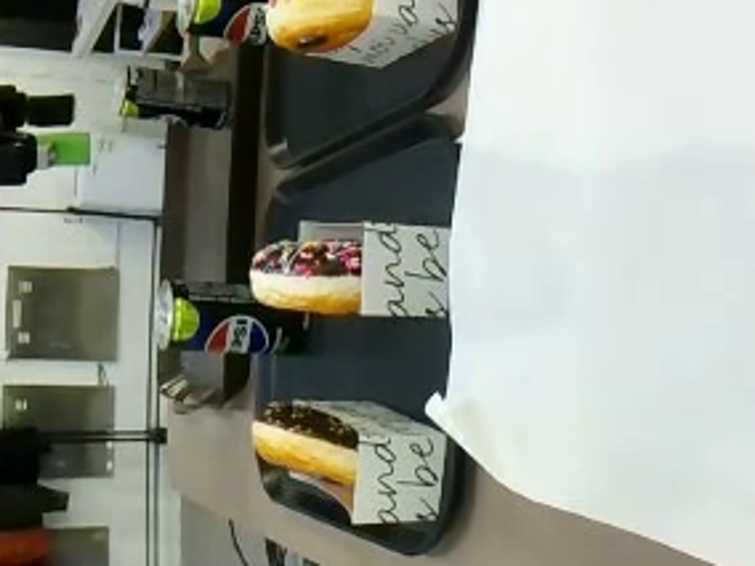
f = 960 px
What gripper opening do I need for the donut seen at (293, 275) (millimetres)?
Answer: 39
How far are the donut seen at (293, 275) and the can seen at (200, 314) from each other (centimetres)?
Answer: 16.9
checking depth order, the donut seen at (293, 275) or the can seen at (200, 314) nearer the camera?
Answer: donut
